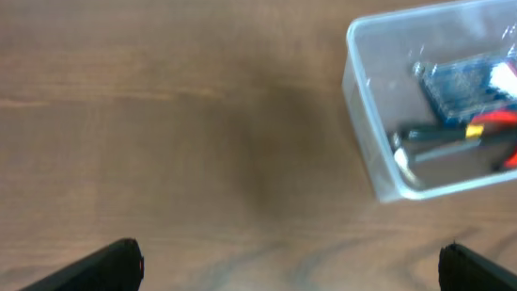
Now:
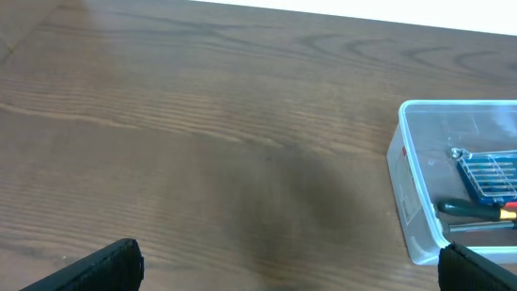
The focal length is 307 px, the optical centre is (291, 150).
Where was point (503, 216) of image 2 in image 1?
[468, 134]
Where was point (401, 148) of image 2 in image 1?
[354, 81]
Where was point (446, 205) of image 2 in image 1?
[410, 133]
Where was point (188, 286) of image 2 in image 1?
[148, 271]
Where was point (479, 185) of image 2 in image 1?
[445, 102]
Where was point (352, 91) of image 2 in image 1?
[296, 10]
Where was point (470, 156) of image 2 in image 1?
[434, 70]
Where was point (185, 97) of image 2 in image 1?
[95, 53]
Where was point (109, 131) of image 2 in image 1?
[11, 114]
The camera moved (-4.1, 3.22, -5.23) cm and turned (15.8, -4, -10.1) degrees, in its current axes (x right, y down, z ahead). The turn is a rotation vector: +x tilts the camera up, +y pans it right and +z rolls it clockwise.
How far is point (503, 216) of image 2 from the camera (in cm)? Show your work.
Same point in image 1: (468, 134)
Lens distortion: small
With the camera's turn undone = (468, 134) rotated by (-15.8, 4, 10.1) degrees = (498, 257)
Shift in y = 257 - 216 = 41 px
Pixels from centre = 257 - 150 = 107 px
Depth = (focal length * move down - pixels from centre * move ahead) / shift = (307 * 3.22 - 107 * (-5.23)) / 41 = (988.54 - (-559.61)) / 41 = 1548.15 / 41 = 37.8 cm
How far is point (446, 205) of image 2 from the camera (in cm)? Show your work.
Same point in image 1: (410, 133)
Lens distortion: small
With the camera's turn undone = (410, 133) rotated by (-15.8, 4, 10.1) degrees = (433, 244)
Shift in y = 244 - 205 = 39 px
Pixels from centre = 244 - 150 = 94 px
Depth = (focal length * move down - pixels from centre * move ahead) / shift = (307 * 3.22 - 94 * (-5.23)) / 39 = (988.54 - (-491.62)) / 39 = 1480.16 / 39 = 38.0 cm
